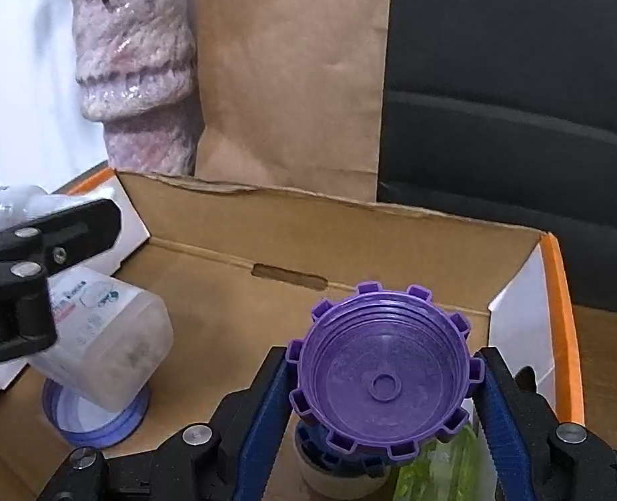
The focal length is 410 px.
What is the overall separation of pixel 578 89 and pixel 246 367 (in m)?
0.250

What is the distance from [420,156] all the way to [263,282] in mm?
137

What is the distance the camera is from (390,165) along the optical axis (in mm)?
263

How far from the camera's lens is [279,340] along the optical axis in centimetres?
24.3

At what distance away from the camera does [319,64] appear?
28.9cm

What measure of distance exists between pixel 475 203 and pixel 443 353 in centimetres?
17.1

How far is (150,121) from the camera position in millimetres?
374

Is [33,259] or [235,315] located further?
[235,315]

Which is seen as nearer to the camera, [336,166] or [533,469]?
[533,469]

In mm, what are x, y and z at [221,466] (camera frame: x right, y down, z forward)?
(-18, 41, 70)

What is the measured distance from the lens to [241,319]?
0.259 meters

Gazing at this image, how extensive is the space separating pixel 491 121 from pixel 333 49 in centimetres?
13.2

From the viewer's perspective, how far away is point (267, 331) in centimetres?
25.0

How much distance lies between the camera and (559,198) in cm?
21.9

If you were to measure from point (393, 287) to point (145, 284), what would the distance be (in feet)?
0.594

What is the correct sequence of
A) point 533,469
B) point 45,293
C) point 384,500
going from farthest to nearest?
point 384,500, point 45,293, point 533,469

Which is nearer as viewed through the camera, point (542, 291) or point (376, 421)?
point (376, 421)

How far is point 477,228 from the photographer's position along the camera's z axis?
21.2cm

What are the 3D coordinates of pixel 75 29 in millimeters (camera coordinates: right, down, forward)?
(-238, -207, 310)

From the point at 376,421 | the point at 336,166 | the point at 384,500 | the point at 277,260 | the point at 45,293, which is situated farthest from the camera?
the point at 336,166

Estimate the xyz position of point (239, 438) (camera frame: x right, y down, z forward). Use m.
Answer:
(-0.015, 0.037, 0.075)

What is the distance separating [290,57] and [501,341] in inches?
10.01

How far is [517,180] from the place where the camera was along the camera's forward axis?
0.228 m
